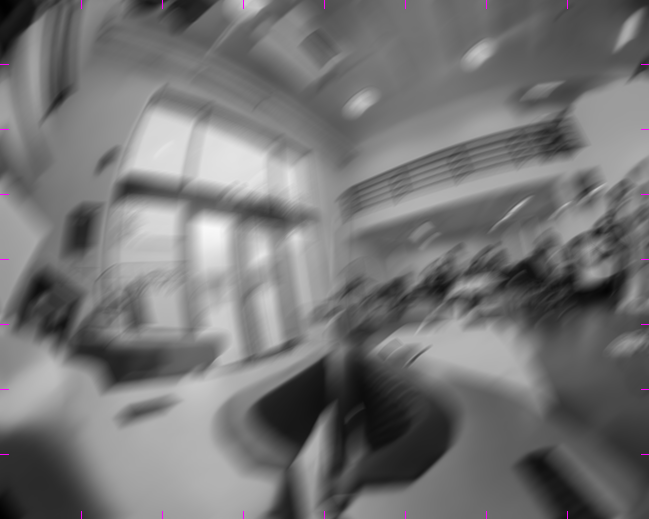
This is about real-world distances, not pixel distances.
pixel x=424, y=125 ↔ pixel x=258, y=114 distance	3.70 m.
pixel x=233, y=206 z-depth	2.65 m.
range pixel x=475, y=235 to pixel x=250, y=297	7.07 m.
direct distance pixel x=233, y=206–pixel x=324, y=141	2.92 m.
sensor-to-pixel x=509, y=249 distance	4.56 m.
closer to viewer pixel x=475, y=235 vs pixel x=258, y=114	Pixel x=258, y=114.
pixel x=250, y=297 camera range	2.63 m.
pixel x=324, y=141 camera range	4.11 m.
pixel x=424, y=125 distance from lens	3.35 m.
